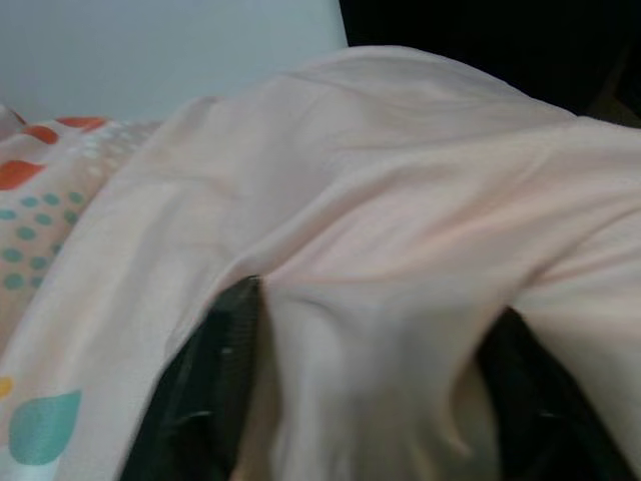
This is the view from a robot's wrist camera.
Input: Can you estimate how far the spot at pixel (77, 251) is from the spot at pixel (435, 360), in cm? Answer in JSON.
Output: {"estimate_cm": 12.0}
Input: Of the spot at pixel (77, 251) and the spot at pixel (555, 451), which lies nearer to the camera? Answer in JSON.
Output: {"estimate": "spot at pixel (555, 451)"}
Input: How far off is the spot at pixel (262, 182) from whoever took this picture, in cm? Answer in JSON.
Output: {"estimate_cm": 14.2}
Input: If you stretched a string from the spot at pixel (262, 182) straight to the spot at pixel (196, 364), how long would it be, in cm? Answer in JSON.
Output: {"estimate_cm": 7.7}
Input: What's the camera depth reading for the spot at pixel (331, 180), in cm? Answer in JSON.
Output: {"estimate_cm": 11.5}
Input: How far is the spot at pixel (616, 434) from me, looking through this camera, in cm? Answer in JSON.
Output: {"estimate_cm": 8.0}
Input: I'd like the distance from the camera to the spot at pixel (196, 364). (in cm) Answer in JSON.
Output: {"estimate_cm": 7.8}
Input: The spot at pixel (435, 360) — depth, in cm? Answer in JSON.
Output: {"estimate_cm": 8.2}
